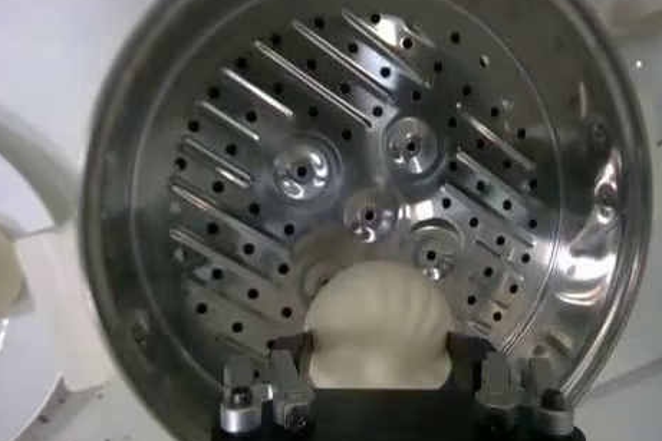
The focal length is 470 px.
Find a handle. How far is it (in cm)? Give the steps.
Location: (48, 249)
Edges: (42, 232), (94, 387)
Span in the image = √((94 − 42)² + (387 − 232)²) = 163 px
Actual span ≈ 7.8 cm
Distance from the camera = focal length × actual span ÷ span in the image = 470 × 7.8 ÷ 163 = 22.5 cm
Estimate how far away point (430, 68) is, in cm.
29.9
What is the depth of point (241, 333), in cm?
29.3
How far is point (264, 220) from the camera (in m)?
0.287
